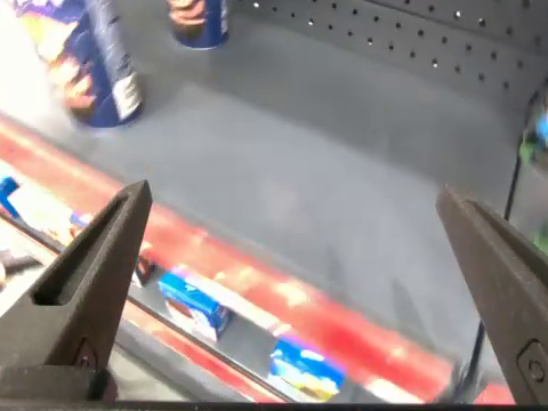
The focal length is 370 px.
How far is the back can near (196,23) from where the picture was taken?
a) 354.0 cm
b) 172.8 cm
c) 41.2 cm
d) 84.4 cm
c)
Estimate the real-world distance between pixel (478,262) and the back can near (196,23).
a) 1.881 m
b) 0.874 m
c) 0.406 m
c)
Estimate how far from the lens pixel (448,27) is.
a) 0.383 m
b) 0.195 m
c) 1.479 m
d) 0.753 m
a)
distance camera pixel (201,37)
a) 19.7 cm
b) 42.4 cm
b)
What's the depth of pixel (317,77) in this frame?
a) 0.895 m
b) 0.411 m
b)
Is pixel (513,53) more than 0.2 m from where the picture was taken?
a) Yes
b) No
a)
